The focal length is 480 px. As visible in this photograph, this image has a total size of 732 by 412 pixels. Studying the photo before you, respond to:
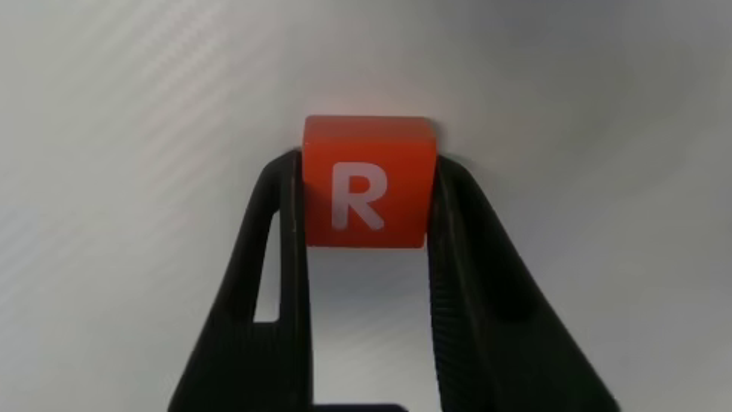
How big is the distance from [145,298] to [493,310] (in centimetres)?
10.4

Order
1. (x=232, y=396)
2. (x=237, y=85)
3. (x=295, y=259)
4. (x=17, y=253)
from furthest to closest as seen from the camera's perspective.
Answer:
(x=17, y=253) → (x=237, y=85) → (x=295, y=259) → (x=232, y=396)

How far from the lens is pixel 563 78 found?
0.372ft

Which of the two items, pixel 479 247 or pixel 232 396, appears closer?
pixel 232 396

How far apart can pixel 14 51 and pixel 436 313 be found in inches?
4.37

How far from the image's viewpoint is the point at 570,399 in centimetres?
6.7

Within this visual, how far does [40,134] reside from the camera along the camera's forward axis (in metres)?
0.111

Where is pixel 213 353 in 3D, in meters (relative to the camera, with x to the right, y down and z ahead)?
(-0.023, 0.022, 0.071)

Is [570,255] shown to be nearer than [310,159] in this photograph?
No

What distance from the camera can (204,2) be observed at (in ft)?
0.324

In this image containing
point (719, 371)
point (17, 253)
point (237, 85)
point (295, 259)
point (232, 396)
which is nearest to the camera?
point (232, 396)

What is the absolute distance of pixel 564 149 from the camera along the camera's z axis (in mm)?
123

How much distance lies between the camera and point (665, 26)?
10.9cm

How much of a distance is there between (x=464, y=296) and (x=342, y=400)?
0.103 metres

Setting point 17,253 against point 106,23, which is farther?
point 17,253

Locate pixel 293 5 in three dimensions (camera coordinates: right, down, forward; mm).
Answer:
(-16, -43, 101)

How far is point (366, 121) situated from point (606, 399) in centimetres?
7.1

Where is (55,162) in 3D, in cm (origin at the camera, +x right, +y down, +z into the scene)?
(-8.0, -1.1, 11.6)

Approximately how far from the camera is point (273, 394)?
6.6 centimetres

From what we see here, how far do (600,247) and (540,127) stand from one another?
1.68 inches

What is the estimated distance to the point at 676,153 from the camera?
0.411 ft

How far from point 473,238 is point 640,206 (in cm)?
6.2

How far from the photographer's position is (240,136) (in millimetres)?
115
